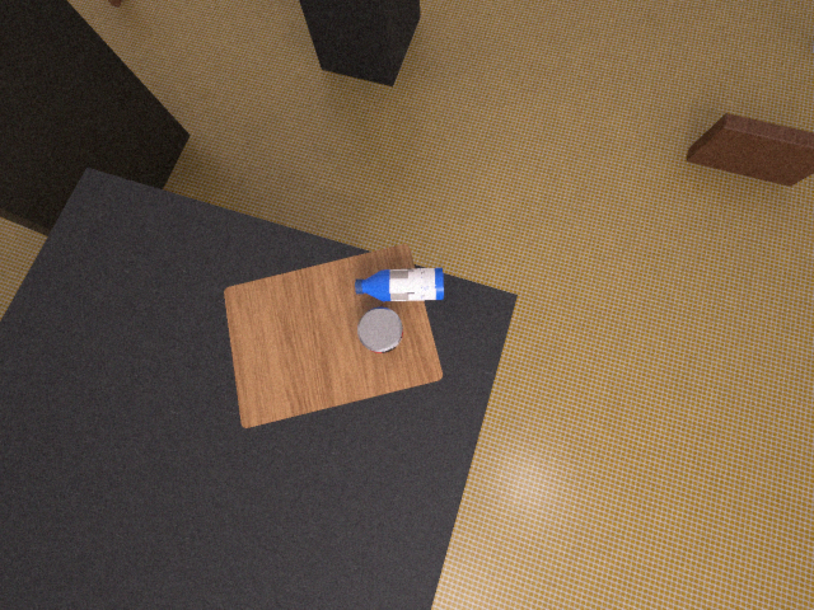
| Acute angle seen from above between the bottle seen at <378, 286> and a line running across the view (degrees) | 1 degree |
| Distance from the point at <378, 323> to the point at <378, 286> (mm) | 69 mm |
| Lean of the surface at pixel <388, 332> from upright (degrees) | 90 degrees |
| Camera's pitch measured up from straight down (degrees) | 13 degrees |
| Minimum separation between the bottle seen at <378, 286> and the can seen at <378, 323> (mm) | 12 mm |
